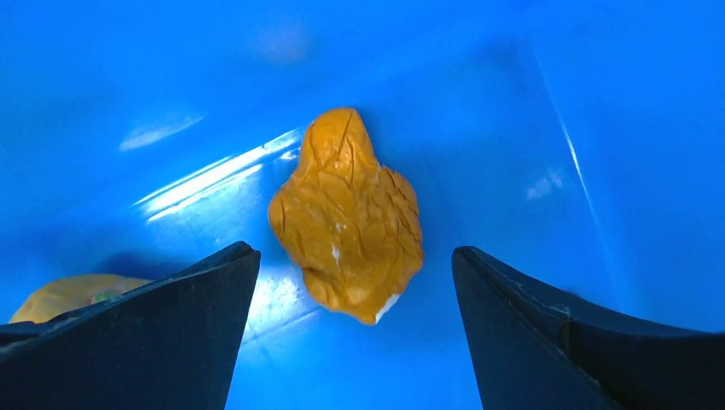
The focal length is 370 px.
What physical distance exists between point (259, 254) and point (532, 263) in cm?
13.0

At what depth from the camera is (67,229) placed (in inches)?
6.27

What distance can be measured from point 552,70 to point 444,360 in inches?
5.83

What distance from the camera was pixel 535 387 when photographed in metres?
0.081

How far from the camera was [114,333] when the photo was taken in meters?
0.064

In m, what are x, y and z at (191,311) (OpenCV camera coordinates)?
(-0.042, 0.027, 0.092)

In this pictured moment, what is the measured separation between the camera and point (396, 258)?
143 mm

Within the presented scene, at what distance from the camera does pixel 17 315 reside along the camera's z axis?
127 mm

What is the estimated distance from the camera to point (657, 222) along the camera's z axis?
0.153 m

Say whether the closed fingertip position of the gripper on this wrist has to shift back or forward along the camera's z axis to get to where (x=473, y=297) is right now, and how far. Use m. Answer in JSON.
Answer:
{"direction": "back", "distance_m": 0.027}

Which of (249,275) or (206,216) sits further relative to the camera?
(206,216)

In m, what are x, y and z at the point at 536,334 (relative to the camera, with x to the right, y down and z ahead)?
(0.039, 0.029, 0.080)

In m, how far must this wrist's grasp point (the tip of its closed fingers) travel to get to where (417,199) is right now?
0.042

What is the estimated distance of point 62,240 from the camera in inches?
6.36

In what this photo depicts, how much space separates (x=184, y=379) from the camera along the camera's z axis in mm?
89

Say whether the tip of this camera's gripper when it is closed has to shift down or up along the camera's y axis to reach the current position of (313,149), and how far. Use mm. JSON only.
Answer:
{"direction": "up", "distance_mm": 39}

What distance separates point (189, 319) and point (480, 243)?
0.133 meters

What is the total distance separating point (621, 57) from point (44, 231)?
0.245 metres

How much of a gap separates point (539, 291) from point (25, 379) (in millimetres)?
100

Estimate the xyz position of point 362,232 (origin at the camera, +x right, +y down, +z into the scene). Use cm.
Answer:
(0.1, 1.1, 14.0)

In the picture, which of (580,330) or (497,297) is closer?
(580,330)

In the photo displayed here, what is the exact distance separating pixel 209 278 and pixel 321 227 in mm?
47

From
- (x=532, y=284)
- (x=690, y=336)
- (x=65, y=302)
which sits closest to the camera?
(x=690, y=336)

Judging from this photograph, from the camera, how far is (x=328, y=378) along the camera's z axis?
7.35 inches

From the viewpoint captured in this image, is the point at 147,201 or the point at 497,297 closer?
the point at 497,297

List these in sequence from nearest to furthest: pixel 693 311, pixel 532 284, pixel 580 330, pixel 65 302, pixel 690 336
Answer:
1. pixel 690 336
2. pixel 580 330
3. pixel 532 284
4. pixel 65 302
5. pixel 693 311

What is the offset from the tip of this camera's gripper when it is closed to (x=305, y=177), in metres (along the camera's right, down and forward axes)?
(-0.018, -0.028, -0.006)
